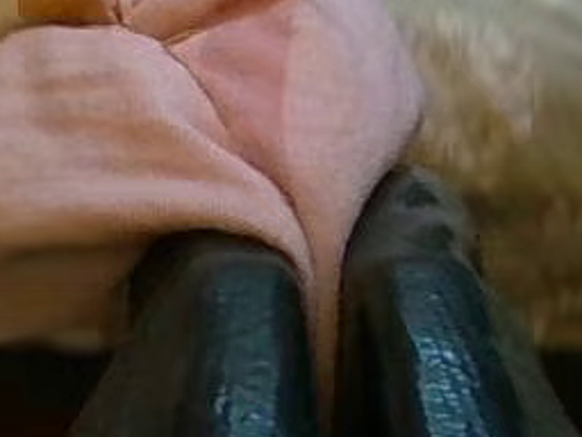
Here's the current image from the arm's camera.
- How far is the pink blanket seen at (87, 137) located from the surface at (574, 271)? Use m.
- Best guess: 0.463 m.
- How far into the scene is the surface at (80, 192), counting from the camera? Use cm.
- The camera is 8.5 cm from the surface at (80, 192).
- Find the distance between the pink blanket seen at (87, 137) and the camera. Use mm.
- It's 89 mm away.
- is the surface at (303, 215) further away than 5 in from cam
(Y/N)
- N
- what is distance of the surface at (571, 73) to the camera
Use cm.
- 50.9 cm.
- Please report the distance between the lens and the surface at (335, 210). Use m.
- It's about 0.078 m away.
